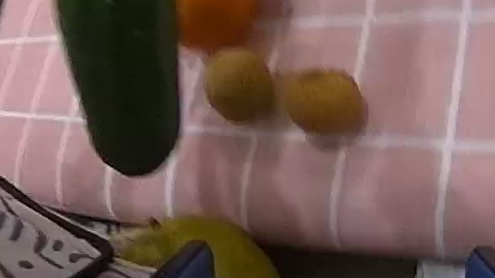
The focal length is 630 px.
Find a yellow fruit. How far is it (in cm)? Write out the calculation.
Location: (319, 100)
Edges: (281, 102), (365, 102)
Span in pixels = 365 - 281 = 84 px
Physical span ~ 2.9 cm
Depth = focal length * physical span / span in pixels = 630 * 2.9 / 84 = 21.8 cm
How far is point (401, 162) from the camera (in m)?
0.21
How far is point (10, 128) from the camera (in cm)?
32.5
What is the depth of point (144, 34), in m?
0.17
